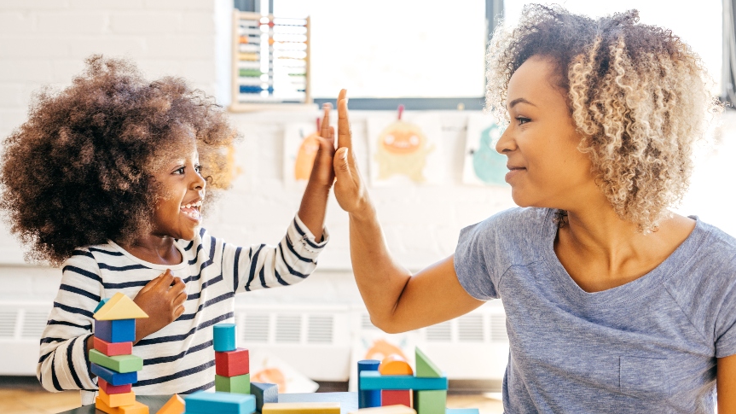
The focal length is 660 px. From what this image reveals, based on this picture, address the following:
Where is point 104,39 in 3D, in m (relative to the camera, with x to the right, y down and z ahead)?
(-0.93, -0.59, 2.31)

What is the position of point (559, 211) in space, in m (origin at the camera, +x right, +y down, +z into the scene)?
(0.29, 0.01, 1.00)

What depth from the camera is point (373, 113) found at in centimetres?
242

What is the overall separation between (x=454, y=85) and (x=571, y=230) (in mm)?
1672

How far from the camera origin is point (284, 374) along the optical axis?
2230 mm

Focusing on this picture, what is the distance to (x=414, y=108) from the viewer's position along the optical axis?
256 cm

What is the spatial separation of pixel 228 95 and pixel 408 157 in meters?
0.72

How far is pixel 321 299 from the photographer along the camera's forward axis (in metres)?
2.40

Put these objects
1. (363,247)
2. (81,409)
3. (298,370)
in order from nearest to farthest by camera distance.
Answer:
(81,409), (363,247), (298,370)

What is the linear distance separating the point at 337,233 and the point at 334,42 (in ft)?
2.44

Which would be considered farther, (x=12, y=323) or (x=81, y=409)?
(x=12, y=323)

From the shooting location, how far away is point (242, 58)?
7.79 feet

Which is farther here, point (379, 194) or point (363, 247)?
point (379, 194)

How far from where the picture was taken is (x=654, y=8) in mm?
2483

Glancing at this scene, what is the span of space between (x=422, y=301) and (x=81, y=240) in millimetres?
613

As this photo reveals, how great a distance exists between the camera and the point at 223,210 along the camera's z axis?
237 cm

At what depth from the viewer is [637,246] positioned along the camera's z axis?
0.91m

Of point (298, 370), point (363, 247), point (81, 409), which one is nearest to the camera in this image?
point (81, 409)

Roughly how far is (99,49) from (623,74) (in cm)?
198

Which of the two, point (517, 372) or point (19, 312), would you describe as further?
point (19, 312)

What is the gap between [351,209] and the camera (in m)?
1.10

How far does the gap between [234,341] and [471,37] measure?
2.03 m

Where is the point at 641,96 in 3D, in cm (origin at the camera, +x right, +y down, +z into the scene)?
(36, -14, 86)
